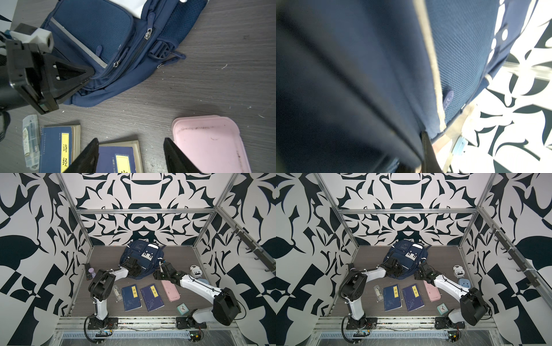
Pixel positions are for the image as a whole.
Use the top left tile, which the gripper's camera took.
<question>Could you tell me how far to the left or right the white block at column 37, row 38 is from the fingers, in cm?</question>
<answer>15.5 cm to the left</answer>
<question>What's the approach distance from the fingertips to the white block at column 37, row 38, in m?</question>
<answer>0.118 m</answer>
